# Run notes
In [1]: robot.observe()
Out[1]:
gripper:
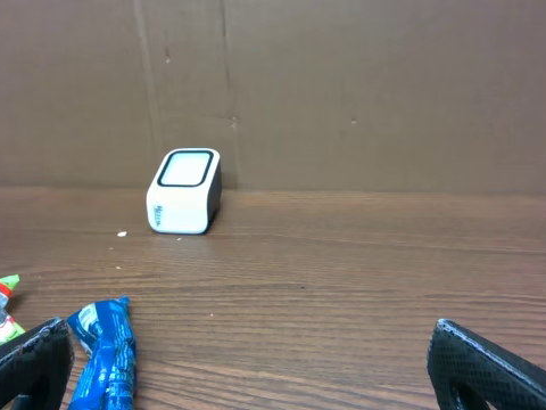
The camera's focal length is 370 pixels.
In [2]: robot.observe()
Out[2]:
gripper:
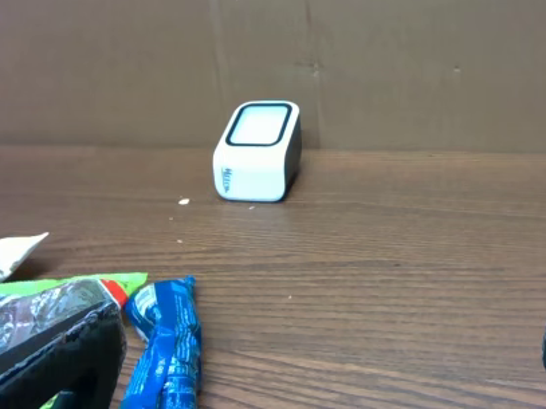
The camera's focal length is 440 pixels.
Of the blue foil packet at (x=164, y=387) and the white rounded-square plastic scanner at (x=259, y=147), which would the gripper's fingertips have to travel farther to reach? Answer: The white rounded-square plastic scanner.
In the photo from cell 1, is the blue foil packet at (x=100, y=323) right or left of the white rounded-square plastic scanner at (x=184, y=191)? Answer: Left.
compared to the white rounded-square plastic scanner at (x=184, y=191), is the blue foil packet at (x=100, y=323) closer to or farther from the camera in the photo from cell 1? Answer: Closer.
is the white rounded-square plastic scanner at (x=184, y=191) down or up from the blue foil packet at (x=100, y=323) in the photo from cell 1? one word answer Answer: Up.
